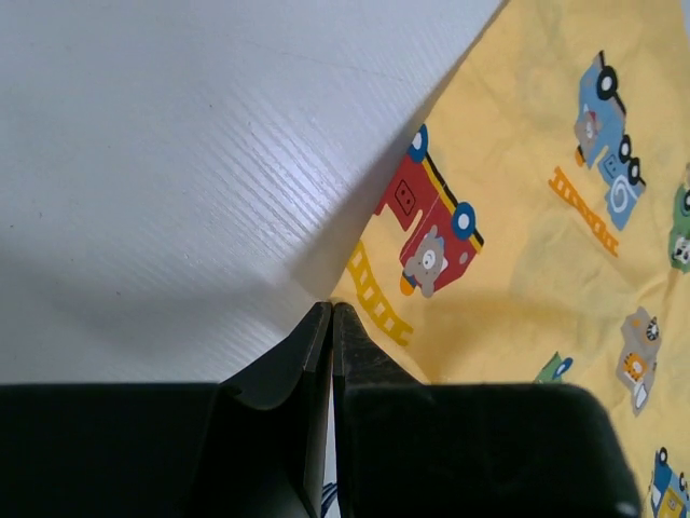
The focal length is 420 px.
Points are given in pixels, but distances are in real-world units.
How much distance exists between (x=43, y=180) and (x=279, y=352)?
89 mm

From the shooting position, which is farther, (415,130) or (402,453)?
(415,130)

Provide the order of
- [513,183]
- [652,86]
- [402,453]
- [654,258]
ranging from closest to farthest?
[402,453] → [513,183] → [652,86] → [654,258]

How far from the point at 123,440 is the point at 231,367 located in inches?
5.31

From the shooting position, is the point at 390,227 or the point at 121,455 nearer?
the point at 121,455

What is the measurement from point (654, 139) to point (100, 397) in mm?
370

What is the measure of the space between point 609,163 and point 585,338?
0.12 metres

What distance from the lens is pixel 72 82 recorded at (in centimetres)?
12.1

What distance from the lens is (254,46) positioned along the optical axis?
5.76 inches

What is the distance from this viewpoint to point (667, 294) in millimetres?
342

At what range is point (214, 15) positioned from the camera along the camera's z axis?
0.14 m

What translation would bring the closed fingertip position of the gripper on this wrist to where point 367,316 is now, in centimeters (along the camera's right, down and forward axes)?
(1.4, 0.6, 3.6)

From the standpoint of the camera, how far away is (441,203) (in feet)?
0.65

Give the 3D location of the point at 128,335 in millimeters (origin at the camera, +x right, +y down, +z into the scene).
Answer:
(-73, 23, 140)

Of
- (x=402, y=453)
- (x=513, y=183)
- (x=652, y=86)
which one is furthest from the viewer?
(x=652, y=86)

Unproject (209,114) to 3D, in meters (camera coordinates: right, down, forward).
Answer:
(-0.047, -0.051, 0.142)

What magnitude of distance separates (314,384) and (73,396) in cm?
6.4

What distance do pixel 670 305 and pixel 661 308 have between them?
15 mm

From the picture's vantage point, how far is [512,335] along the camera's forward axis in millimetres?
238

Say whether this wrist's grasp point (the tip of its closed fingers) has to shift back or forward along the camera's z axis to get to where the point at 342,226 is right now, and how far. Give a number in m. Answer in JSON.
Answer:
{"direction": "forward", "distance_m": 0.027}

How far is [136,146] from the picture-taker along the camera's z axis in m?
0.13

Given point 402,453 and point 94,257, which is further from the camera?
point 94,257

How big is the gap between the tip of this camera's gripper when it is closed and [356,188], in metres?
0.06

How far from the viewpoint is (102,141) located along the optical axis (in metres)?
0.13

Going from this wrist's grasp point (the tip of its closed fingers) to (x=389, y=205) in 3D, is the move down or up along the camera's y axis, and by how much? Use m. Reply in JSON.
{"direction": "up", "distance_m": 0.042}

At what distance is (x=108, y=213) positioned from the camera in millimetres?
131

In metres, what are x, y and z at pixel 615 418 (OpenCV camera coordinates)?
(0.209, 0.120, 0.327)
